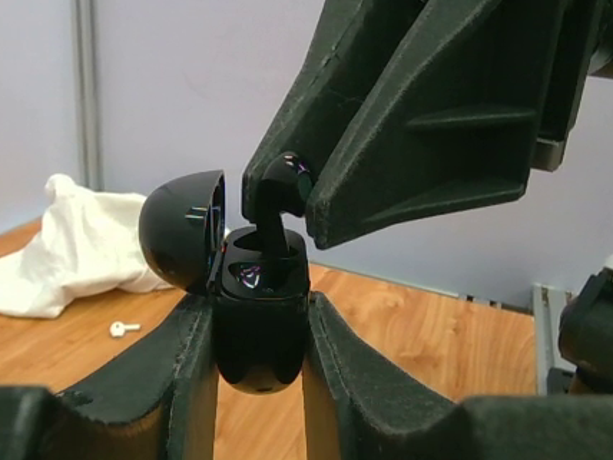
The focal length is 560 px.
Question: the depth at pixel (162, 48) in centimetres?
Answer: It's about 84.5 centimeters away.

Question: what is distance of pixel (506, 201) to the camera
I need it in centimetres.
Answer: Roughly 16.2 centimeters.

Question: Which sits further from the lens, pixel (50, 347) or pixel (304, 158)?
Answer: That's pixel (50, 347).

